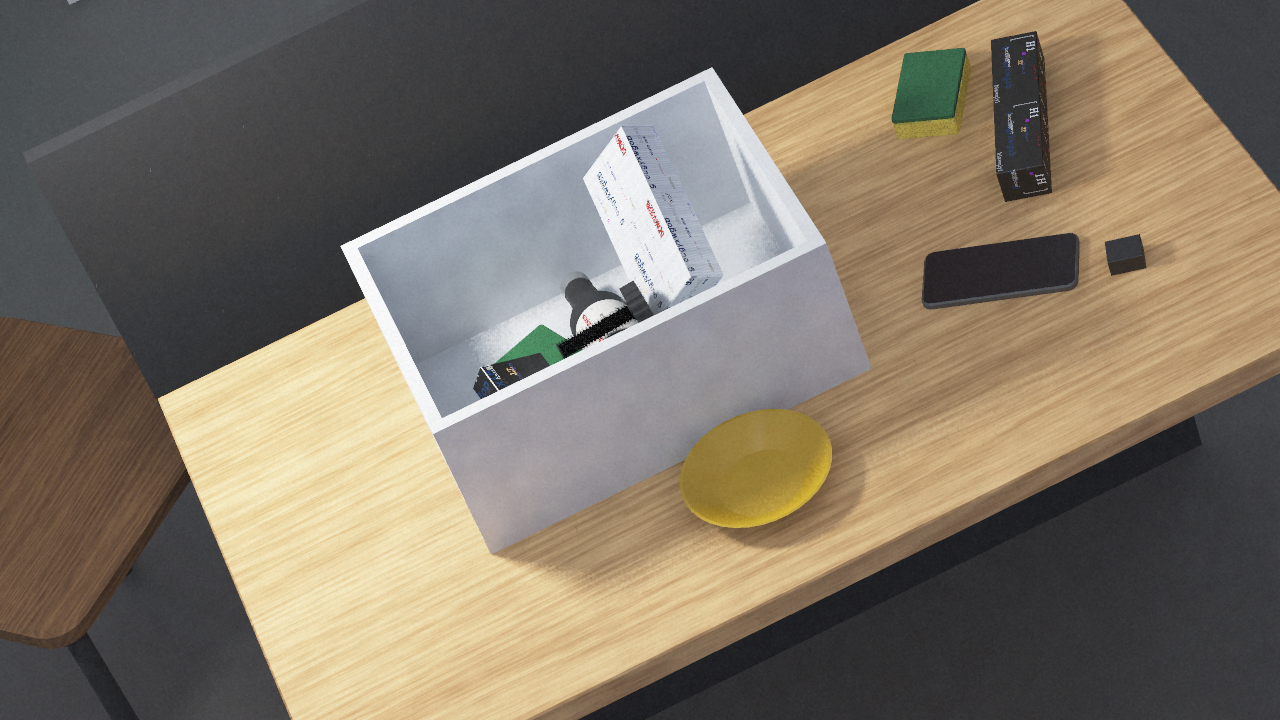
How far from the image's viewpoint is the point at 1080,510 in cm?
474.9

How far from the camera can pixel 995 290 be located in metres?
3.757

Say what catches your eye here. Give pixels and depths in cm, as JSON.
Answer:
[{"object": "bolt", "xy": [609, 323], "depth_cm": 370.9}, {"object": "block", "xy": [1125, 254], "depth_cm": 372.5}]

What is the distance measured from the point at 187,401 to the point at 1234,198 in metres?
1.065

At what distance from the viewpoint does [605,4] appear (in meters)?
4.064

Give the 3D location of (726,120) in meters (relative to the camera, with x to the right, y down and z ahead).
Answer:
(0.083, -0.231, 3.816)

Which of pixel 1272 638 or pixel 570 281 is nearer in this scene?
pixel 570 281

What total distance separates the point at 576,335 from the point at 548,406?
10.8 cm

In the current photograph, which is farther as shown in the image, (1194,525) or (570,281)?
(1194,525)

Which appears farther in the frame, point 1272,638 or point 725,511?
point 1272,638

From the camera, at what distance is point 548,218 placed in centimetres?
387.6

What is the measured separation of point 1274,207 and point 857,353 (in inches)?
16.43

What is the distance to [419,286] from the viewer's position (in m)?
3.872

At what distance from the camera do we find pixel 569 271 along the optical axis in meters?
3.926

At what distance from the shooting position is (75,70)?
5944 millimetres

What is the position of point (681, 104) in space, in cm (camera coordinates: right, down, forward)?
(4.0, -24.8, 384.7)

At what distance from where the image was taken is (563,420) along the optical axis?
11.976 feet

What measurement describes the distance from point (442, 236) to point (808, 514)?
480 mm
